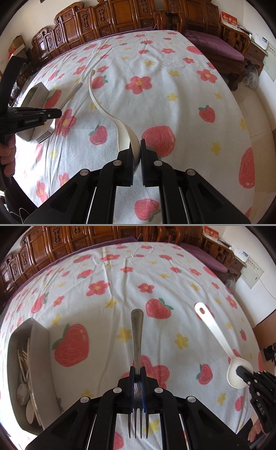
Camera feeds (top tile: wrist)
Prompt: How far back from the lens is the spot at pixel (91, 163) (metres)? Roughly is fine. Return JSON.
Response: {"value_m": 0.14}

Prompt: The spot at pixel (127, 183) is how far from the camera (metres)? Roughly is fine. Return JSON.
Response: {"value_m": 0.06}

Prompt: Okay, the spot at pixel (219, 142) versus the spot at pixel (49, 135): which one's closer to the camera? Return JSON.
Response: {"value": "spot at pixel (219, 142)"}

Prompt: What's the distance to the spot at pixel (220, 159) from the camera position (metres)? Roughly is fine. Return JSON.
Response: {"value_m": 0.11}

Prompt: Report the depth value at the spot at pixel (136, 53). Report lengths in metres. Roughly is fine. Return JSON.
Response: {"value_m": 0.30}

Prompt: Checking: how far is the spot at pixel (49, 135) from the spot at pixel (91, 163) (metres)? Roughly is fine. Return JSON.
Response: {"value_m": 0.14}

Prompt: i need the depth for the spot at pixel (120, 191)
Report lengths in metres. Roughly is fine. Return JSON.
Response: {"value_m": 0.12}

